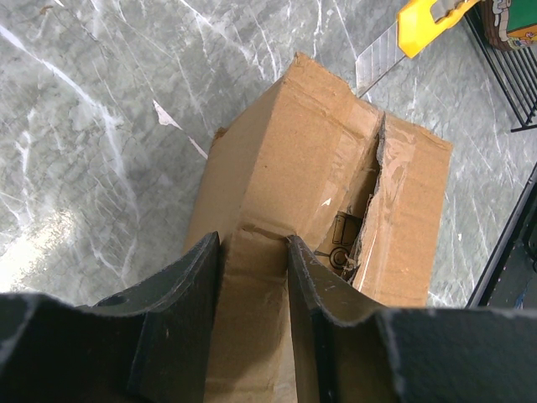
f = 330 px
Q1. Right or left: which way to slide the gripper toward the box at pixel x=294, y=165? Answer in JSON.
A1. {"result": "right"}

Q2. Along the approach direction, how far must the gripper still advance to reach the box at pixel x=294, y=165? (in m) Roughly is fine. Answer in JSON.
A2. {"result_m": 0.02}

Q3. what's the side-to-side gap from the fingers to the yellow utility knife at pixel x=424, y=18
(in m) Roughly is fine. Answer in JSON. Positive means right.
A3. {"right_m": 0.08}

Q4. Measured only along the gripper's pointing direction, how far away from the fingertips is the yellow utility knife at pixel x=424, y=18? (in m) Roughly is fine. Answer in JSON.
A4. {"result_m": 0.08}

